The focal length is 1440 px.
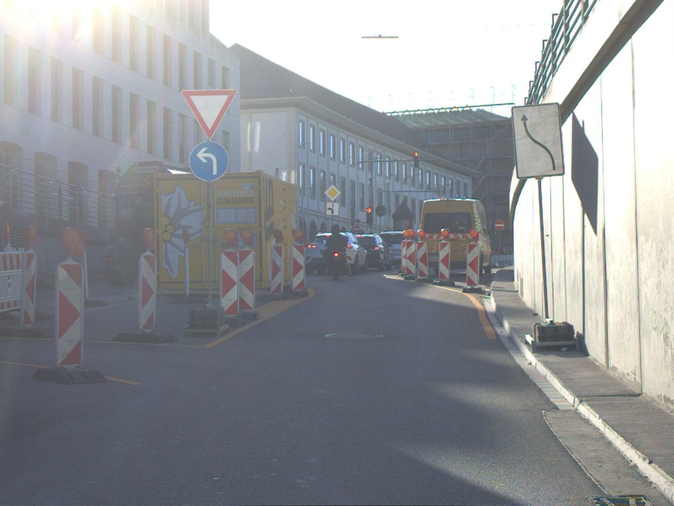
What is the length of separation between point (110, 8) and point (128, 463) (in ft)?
188

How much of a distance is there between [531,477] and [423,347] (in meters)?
9.86

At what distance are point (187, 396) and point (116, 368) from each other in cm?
285

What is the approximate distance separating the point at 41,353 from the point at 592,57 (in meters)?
7.51

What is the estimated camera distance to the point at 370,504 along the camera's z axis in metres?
8.17

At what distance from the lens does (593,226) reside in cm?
1726

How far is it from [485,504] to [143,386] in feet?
21.4

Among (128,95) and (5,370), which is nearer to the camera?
(5,370)

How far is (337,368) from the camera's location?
52.7ft

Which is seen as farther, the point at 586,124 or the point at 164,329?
the point at 164,329

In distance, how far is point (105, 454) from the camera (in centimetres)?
979

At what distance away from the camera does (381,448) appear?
10108mm

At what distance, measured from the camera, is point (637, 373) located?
13267 mm

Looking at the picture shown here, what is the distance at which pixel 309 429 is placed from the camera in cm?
1105

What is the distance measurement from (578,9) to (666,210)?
23.0 feet

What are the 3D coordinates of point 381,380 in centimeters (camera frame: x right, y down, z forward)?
(46, 130, 1477)

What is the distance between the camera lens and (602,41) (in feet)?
48.0

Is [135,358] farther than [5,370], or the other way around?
[135,358]

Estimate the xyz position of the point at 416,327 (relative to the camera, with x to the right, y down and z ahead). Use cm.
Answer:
(126, 117, 2275)

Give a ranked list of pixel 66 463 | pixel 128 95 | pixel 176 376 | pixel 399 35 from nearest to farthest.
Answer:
pixel 66 463 < pixel 176 376 < pixel 399 35 < pixel 128 95

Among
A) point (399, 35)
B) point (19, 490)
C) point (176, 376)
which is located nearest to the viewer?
point (19, 490)

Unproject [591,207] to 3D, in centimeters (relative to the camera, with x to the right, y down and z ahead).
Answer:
(304, -54, 1723)

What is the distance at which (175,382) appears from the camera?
14536 millimetres
